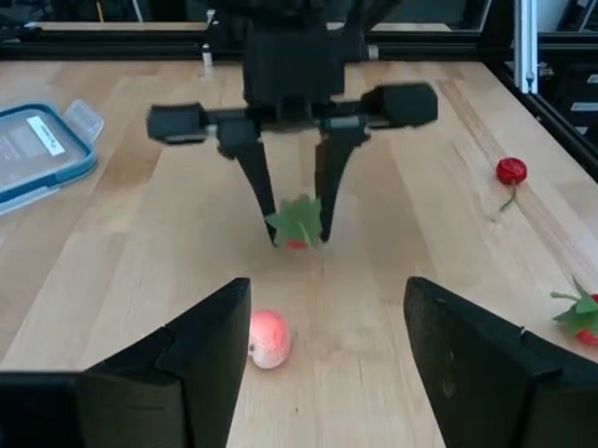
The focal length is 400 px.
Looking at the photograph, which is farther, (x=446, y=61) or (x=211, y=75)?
(x=446, y=61)

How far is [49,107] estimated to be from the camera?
442 millimetres

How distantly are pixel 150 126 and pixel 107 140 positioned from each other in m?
0.214

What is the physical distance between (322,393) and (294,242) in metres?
0.094

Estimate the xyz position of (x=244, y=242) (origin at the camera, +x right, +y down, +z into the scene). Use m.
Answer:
(-0.042, 0.014, 0.313)

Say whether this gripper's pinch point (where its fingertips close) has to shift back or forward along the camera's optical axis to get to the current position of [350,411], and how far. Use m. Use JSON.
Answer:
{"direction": "forward", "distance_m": 0.110}

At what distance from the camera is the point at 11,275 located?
28.0 centimetres

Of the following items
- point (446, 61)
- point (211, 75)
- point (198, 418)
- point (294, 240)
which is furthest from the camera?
point (446, 61)

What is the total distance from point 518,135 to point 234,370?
461mm

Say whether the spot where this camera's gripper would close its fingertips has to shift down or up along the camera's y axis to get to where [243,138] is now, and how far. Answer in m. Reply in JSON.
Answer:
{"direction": "up", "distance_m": 0.073}

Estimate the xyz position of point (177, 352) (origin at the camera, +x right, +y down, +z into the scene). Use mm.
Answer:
(-20, 21, 66)

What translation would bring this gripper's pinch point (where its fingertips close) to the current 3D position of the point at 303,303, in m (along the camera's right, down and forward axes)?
(-0.004, 0.033, 0.162)

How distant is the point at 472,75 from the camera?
0.567 m

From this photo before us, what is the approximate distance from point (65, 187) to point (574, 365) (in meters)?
0.391

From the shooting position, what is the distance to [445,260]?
30.5cm

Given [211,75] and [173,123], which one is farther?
[211,75]

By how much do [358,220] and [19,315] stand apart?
0.253m

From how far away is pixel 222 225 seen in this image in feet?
1.072

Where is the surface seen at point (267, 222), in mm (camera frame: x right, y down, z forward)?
(-22, -1, 271)

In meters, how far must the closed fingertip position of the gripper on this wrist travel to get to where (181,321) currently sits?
0.044

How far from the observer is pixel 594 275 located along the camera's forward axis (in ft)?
0.980

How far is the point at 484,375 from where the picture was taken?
2.71 inches

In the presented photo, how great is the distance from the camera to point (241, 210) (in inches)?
13.42

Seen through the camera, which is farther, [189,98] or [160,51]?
[160,51]

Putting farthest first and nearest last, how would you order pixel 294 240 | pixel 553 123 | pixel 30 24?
pixel 30 24
pixel 553 123
pixel 294 240

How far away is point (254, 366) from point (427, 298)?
0.170 metres

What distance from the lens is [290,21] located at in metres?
0.232
